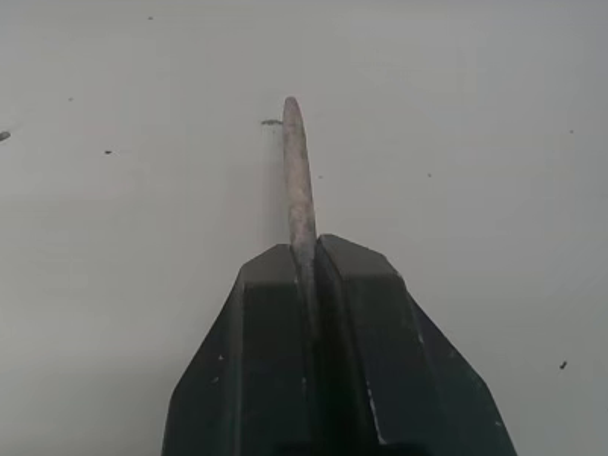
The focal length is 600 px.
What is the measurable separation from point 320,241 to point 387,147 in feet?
0.130

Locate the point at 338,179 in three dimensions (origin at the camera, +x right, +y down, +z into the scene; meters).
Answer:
(0.007, -0.010, 0.122)

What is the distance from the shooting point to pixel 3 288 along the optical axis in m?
0.110

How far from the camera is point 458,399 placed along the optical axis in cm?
6.6

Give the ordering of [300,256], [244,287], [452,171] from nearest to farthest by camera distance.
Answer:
[244,287]
[300,256]
[452,171]

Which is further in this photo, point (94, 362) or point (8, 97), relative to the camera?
point (8, 97)

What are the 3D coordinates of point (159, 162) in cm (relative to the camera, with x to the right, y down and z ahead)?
(-3.0, -1.4, 12.2)

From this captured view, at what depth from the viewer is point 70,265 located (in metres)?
0.112

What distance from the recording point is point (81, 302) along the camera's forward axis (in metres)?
0.109

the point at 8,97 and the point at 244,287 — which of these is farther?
the point at 8,97

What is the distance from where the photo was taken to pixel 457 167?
0.412ft

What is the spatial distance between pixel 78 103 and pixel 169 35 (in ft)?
0.087

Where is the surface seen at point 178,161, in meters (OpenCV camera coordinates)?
(-0.026, -0.014, 0.122)

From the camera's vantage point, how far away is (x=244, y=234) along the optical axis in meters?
0.116

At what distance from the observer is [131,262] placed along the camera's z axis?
4.44 inches

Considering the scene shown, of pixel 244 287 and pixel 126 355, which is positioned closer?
pixel 244 287

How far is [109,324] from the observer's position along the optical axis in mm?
108

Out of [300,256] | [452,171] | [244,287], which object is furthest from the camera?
[452,171]

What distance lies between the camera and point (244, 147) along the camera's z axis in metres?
0.124

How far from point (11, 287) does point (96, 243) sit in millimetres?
18
